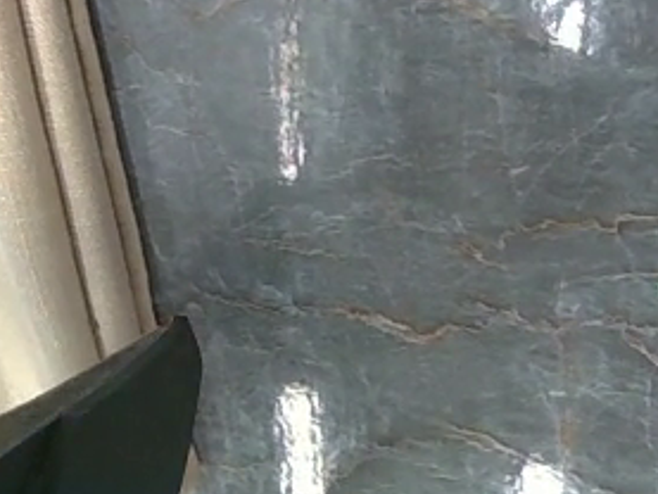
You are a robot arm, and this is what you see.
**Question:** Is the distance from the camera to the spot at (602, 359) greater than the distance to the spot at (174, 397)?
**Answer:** yes

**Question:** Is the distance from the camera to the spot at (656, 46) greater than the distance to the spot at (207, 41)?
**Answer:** no

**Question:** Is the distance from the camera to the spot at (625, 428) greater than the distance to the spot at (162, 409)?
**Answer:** yes

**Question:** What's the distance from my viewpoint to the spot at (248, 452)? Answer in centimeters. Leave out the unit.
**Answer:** 26.8

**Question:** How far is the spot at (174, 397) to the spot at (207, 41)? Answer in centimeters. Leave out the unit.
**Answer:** 10.4

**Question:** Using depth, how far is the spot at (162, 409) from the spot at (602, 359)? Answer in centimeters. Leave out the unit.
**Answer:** 9.7

